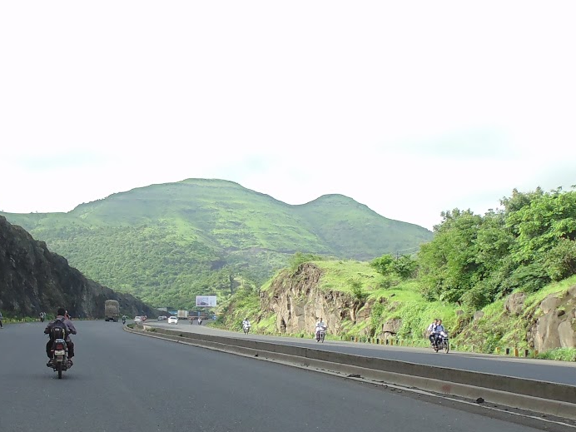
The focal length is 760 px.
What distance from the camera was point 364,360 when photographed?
64.1 feet

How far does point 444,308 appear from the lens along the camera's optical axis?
5626 cm

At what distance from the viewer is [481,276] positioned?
54.0 metres

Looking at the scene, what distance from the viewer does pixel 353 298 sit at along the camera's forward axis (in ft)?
254

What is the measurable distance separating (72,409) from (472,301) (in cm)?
4399

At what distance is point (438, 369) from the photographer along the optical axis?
16007 mm

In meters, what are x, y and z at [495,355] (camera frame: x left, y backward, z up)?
(-11.98, -44.40, -8.17)

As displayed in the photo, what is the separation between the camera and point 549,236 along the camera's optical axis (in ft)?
156

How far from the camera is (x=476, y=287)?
5245 cm

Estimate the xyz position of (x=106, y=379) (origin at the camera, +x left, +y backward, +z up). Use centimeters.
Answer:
(436, -1780, -395)

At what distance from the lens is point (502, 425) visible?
36.4 feet

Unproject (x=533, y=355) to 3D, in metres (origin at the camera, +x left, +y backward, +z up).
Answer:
(-13.40, -42.18, -7.74)

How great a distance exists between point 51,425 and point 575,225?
41.8 meters

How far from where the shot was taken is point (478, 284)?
5284cm

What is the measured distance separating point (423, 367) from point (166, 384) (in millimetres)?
5737
